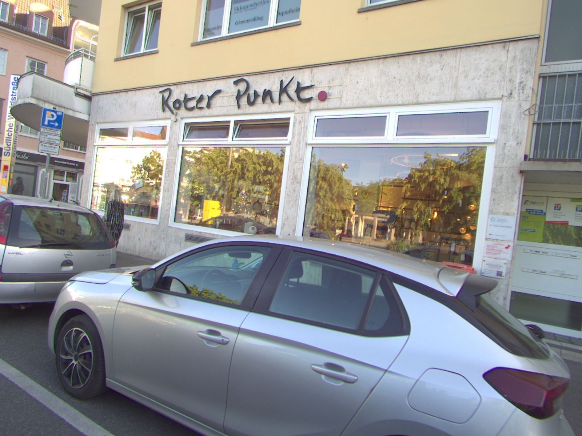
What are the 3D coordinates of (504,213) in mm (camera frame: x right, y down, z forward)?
(3142, -68, 5304)

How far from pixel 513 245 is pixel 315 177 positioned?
3.68 m

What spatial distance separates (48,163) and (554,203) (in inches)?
1119

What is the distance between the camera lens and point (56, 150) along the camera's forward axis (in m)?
8.21

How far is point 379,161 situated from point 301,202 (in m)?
5.74

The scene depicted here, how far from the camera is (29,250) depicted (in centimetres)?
393

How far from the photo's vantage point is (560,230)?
6228 mm

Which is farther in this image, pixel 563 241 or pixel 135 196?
pixel 135 196

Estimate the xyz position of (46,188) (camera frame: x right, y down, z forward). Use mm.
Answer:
(-16944, -1980, 24764)

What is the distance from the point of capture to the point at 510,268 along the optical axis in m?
5.22

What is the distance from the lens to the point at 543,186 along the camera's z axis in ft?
19.1

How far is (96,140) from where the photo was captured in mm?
10678

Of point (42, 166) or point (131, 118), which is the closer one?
point (131, 118)

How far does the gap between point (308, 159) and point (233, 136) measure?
6.72 ft

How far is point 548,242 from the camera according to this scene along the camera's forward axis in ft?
20.6

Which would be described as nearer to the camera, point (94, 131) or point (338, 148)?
point (338, 148)

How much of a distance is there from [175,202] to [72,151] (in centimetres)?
2152

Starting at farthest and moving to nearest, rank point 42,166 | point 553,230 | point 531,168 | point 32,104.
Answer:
point 42,166 → point 32,104 → point 553,230 → point 531,168

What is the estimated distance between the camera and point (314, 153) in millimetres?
7097

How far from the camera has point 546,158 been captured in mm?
4990

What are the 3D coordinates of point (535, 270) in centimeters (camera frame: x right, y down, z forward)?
(395, 82, 579)

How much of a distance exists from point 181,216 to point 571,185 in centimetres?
796

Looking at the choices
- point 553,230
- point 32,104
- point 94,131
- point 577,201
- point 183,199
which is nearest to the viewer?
point 577,201
